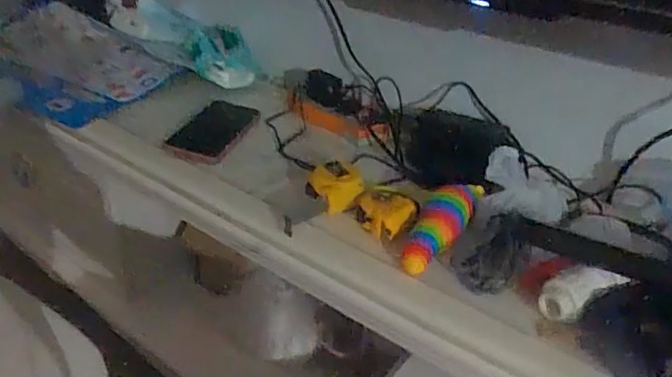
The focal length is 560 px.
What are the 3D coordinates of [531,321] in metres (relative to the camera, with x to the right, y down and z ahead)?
(0.173, 0.118, 0.499)

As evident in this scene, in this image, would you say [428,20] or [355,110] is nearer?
[428,20]

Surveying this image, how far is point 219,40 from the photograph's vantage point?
0.895 m

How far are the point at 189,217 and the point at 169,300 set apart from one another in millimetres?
270

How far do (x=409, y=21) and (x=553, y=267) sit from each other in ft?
1.236

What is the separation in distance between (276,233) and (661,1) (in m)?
0.433

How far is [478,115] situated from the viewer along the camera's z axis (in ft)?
2.494

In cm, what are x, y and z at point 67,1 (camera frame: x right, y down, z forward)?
(-51.9, -36.1, 109.0)

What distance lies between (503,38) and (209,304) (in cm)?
57.7

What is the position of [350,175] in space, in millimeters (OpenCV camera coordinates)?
(16, -15, 620)

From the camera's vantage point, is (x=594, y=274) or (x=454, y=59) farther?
(x=454, y=59)

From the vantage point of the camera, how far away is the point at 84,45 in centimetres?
101.6

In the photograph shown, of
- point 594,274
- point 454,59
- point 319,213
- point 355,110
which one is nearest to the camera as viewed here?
point 594,274

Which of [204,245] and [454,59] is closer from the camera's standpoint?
[454,59]

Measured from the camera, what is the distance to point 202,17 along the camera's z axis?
931mm

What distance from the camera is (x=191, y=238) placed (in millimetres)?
888

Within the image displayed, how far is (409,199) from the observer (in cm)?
61.4

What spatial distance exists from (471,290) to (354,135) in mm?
319

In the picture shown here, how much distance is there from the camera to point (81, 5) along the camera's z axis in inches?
42.17

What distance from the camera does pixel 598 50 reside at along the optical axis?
24.92 inches

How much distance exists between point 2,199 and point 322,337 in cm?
57.8

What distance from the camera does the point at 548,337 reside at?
1.603ft

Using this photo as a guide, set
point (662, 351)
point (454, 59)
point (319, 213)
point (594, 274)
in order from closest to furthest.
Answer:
point (662, 351), point (594, 274), point (319, 213), point (454, 59)
